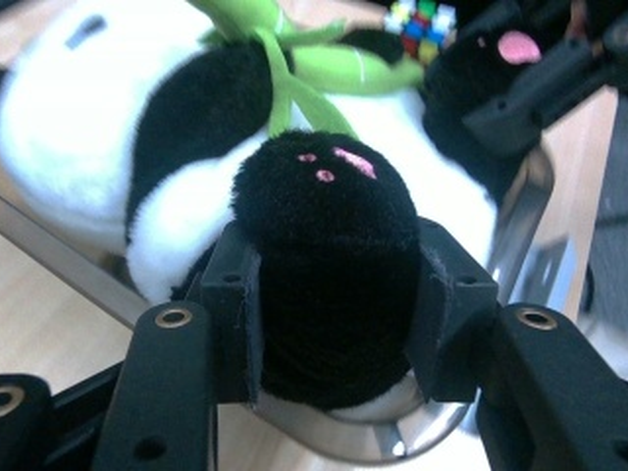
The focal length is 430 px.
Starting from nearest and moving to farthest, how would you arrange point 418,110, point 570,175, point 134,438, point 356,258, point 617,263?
point 134,438
point 356,258
point 418,110
point 570,175
point 617,263

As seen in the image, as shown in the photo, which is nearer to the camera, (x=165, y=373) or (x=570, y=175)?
(x=165, y=373)

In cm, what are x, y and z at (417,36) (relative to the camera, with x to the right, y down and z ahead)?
(8.7, -16.9, 36.5)

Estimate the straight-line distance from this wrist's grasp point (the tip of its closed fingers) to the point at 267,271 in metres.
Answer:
0.032

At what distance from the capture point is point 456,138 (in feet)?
0.511

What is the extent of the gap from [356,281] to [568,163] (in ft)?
1.155

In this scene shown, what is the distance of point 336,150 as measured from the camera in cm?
9.0

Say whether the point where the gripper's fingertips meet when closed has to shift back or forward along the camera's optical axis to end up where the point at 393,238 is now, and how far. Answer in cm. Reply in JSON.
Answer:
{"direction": "back", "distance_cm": 3.2}

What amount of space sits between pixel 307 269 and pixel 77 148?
0.351 ft

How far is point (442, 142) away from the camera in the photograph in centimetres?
16.0

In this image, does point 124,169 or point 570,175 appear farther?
point 570,175

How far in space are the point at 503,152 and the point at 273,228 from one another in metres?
0.110

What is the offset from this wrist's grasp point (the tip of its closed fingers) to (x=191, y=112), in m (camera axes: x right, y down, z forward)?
(-0.038, -0.042, 0.005)

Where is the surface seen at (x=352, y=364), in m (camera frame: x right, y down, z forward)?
(0.008, 0.027, 0.089)

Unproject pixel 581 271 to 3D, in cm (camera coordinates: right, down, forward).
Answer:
(18.6, 2.5, 30.5)

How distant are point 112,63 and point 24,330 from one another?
18.8cm

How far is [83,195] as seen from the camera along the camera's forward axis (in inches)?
5.74

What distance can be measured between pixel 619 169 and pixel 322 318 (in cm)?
143.4

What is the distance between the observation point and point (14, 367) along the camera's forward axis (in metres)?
0.238

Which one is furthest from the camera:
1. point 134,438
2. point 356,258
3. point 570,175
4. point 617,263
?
point 617,263

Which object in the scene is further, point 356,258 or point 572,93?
point 572,93

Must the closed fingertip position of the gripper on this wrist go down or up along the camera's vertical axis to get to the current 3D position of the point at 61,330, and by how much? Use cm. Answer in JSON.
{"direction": "down", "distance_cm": 5.1}

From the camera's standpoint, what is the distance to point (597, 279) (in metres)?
1.047

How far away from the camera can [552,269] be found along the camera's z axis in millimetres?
180

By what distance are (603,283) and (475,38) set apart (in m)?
1.104

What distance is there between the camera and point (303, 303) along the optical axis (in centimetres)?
8.5

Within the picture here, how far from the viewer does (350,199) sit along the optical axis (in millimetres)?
83
